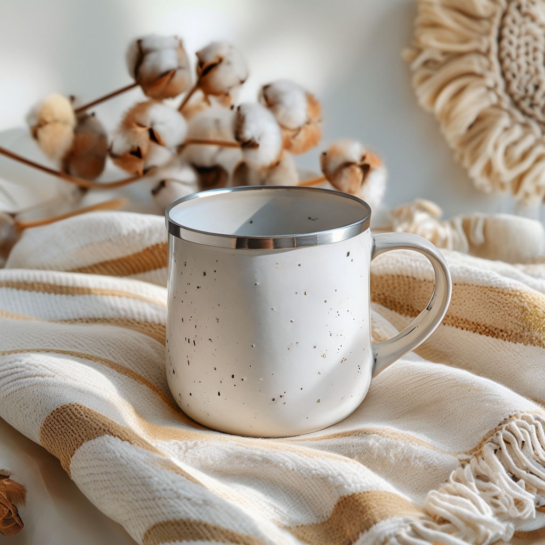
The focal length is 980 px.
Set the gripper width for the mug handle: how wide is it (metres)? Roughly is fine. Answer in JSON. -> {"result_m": 0.04}
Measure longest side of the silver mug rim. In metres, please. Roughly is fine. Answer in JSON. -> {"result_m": 0.08}
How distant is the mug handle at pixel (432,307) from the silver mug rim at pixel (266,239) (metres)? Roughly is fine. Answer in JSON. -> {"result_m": 0.09}
